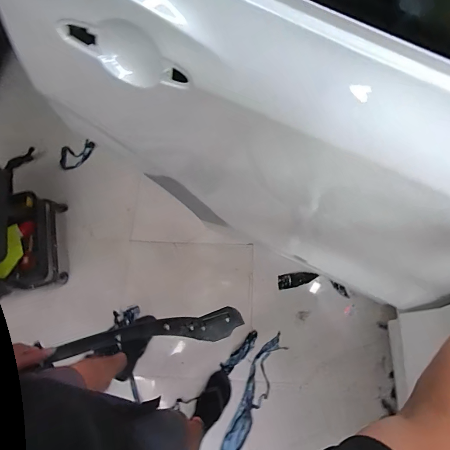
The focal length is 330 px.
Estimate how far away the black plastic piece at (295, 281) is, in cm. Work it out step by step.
Edge pixels: (277, 282), (318, 276)
True span ~ 19.1 cm
Apparent span = sqrt((318 - 277)**2 + (282 - 276)**2) = 41 px
Distance from the camera = focal length * true span / apparent span = 330 * 19.1 / 41 = 153.7 cm
